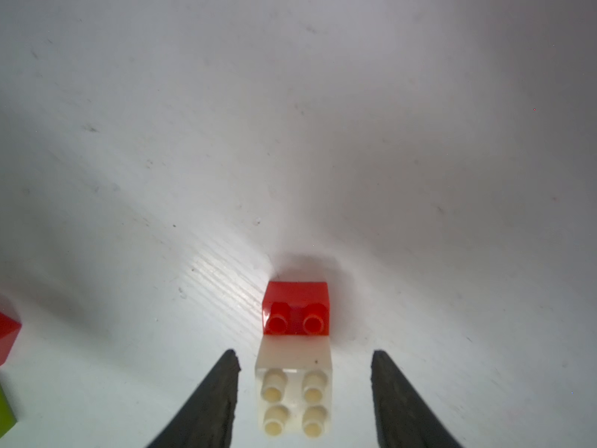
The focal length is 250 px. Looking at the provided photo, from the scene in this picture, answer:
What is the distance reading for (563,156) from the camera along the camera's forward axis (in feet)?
0.381

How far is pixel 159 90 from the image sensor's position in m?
0.106

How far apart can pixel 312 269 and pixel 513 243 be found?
3.99 inches

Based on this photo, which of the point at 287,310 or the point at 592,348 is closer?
the point at 287,310

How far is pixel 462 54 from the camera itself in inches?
4.17

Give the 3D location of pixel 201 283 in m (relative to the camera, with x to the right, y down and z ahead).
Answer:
(-0.050, 0.029, 0.131)

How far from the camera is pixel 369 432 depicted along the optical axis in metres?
0.157

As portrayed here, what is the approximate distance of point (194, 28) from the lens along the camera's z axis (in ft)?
0.332

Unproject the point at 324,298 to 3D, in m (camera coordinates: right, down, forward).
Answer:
(0.012, 0.033, 0.118)

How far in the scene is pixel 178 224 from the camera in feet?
0.399

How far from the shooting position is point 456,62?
0.106 meters

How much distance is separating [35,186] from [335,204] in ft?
0.460

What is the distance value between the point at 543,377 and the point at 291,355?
15.4cm

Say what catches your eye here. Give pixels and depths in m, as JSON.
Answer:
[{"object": "white brick", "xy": [293, 395], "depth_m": 0.103}, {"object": "red brick", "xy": [295, 307], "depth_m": 0.113}]

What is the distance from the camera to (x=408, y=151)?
0.115 meters

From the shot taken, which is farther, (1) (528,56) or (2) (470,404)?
(2) (470,404)

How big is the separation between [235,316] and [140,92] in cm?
10.9
